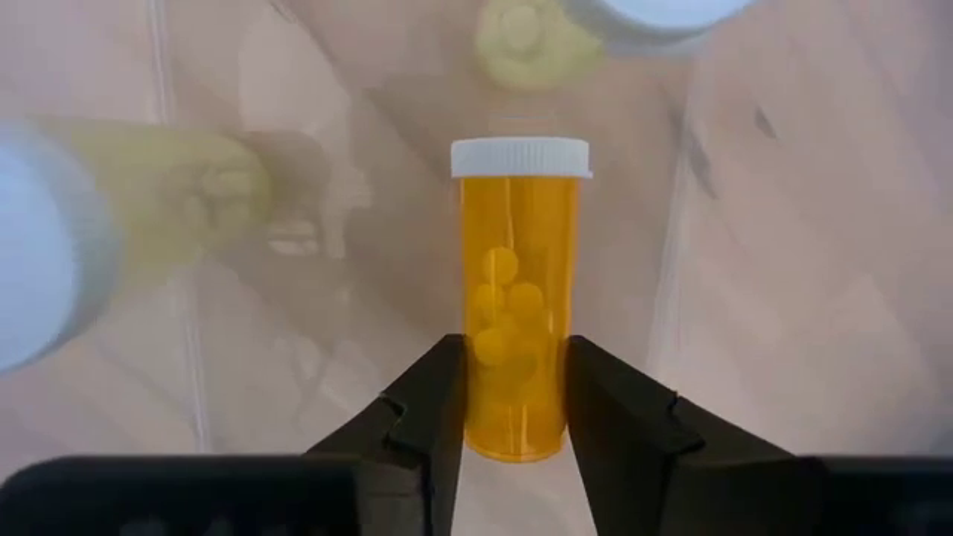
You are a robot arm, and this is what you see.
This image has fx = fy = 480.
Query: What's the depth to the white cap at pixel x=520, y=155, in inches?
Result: Depth: 3.3 inches.
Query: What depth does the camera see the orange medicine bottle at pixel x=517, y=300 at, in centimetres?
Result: The orange medicine bottle at pixel x=517, y=300 sits about 9.1 centimetres away.
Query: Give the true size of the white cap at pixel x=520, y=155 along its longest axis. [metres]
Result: That's around 0.025 metres.
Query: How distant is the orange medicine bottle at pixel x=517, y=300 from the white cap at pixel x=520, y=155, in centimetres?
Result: Close to 2.7 centimetres.
